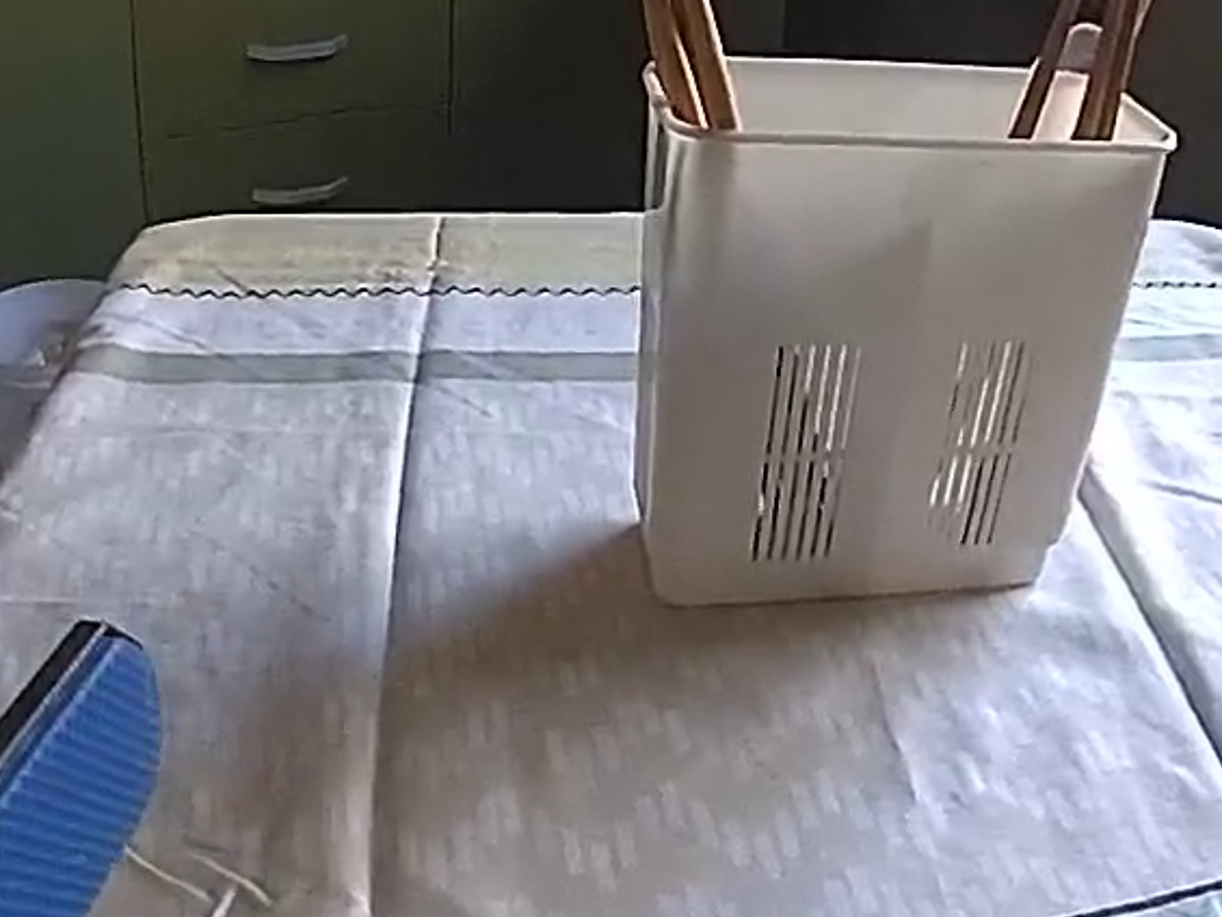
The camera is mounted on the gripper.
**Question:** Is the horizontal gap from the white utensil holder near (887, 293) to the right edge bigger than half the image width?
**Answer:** No

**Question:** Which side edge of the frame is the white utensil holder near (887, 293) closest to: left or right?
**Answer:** Right

